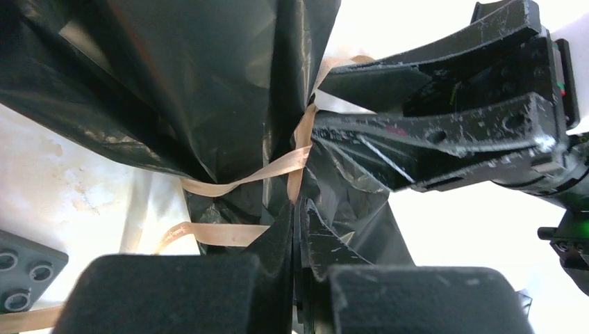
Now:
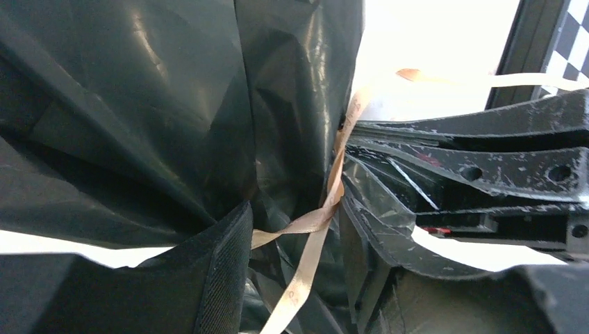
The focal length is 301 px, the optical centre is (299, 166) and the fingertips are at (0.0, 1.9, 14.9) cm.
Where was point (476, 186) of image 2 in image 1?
[442, 148]
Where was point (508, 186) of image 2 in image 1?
[471, 142]
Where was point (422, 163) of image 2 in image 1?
[390, 135]
